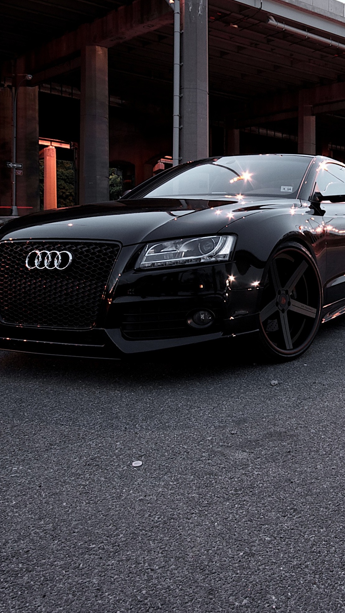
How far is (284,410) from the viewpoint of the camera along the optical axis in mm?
3024

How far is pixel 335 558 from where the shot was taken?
5.80 feet

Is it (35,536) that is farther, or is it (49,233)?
(49,233)

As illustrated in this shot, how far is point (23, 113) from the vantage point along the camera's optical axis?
104 feet

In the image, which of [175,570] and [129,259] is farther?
[129,259]

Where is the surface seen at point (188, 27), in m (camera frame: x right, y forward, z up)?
(0.52, 20.96, 9.36)

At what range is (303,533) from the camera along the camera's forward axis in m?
1.90

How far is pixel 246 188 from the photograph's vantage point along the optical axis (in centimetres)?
458

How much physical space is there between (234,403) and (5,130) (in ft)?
109

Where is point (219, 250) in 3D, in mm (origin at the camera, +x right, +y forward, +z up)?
(249, 3413, 300)

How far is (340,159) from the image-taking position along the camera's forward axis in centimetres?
6309

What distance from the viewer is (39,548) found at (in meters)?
1.85

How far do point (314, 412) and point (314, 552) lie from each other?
1247mm

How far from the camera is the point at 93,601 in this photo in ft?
5.24

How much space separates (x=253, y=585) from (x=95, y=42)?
86.9ft

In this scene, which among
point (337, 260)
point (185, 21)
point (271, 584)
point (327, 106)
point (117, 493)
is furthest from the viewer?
point (327, 106)

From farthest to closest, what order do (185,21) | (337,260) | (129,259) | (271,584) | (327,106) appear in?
1. (327,106)
2. (185,21)
3. (337,260)
4. (129,259)
5. (271,584)

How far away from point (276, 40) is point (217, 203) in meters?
26.7

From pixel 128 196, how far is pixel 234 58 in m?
28.7

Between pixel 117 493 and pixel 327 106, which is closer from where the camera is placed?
pixel 117 493

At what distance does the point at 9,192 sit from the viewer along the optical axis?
33370mm

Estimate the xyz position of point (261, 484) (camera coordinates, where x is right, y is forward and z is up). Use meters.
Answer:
(0.30, 2.23, -0.60)

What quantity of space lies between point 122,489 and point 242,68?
33950mm
